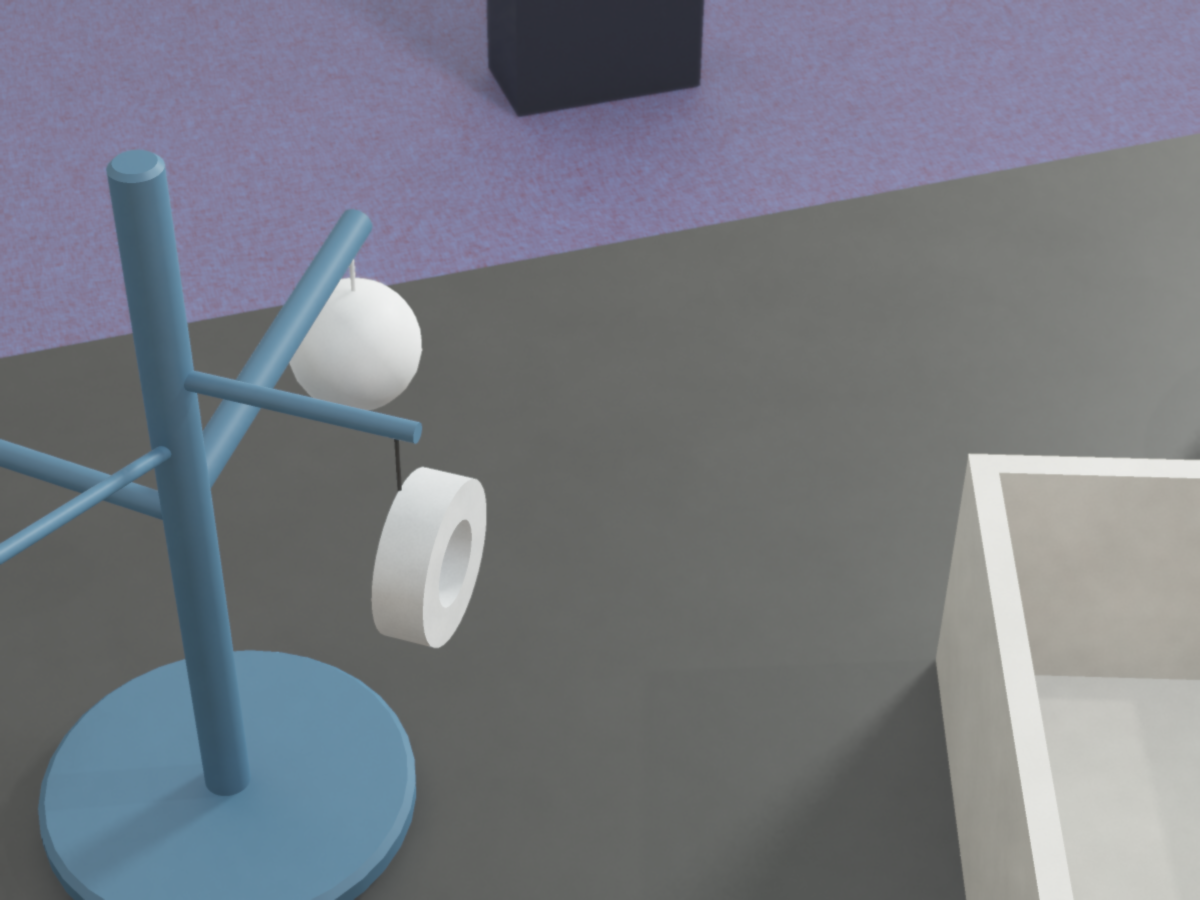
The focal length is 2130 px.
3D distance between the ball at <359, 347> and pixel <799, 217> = 41.7 cm
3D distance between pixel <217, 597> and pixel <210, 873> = 11.7 cm
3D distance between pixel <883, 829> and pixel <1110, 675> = 13.8 cm
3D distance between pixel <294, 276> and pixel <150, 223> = 202.6 cm
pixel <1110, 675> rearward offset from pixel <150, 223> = 25.0 cm
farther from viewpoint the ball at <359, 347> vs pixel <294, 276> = pixel <294, 276>
